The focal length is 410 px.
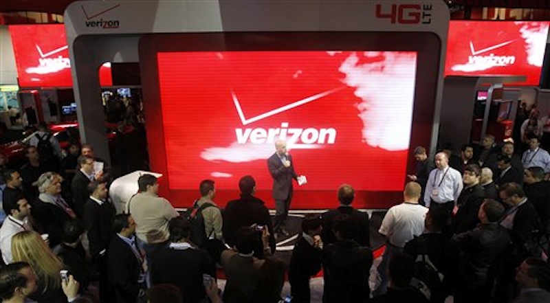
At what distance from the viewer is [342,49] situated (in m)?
6.51

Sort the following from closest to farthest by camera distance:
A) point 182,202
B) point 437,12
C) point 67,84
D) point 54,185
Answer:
1. point 54,185
2. point 437,12
3. point 182,202
4. point 67,84

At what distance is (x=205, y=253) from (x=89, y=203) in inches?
65.4

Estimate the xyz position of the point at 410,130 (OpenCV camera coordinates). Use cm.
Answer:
(225, -34, 679)

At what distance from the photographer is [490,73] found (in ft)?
36.6

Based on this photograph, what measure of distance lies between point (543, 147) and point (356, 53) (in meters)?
6.76

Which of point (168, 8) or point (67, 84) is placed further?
point (67, 84)

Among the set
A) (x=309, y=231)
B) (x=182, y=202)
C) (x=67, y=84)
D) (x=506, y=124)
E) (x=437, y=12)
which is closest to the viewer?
(x=309, y=231)

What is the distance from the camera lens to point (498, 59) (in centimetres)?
1110

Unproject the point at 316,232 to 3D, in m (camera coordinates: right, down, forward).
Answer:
(0.34, 0.67, 3.39)

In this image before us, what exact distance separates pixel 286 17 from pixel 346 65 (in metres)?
1.26

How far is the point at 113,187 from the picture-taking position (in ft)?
16.8

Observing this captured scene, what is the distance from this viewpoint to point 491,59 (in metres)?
11.1

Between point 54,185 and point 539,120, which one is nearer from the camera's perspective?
point 54,185

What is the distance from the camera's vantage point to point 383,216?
6.93 metres

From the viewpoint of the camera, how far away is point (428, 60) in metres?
6.45

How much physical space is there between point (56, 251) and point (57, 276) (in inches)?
16.7

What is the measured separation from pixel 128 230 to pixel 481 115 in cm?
869

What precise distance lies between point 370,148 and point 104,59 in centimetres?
478

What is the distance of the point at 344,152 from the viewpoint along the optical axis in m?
6.99

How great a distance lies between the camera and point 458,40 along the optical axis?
10898 millimetres

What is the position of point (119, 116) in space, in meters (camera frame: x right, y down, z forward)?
(-4.79, -1.08, 12.62)

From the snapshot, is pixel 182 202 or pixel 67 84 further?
pixel 67 84
